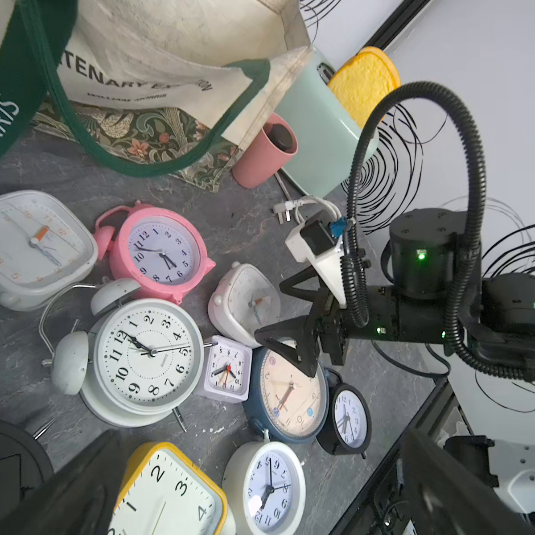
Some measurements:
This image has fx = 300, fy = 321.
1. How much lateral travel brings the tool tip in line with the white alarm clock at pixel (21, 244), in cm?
Left by 21.3 centimeters
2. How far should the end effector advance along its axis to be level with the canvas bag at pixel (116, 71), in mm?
Approximately 219 millimeters
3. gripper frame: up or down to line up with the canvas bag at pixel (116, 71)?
Up
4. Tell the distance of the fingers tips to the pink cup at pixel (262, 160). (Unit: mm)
Approximately 433 millimeters
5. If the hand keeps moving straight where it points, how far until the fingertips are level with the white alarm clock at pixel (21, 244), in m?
Approximately 0.183 meters
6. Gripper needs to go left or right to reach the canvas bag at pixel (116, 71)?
Left
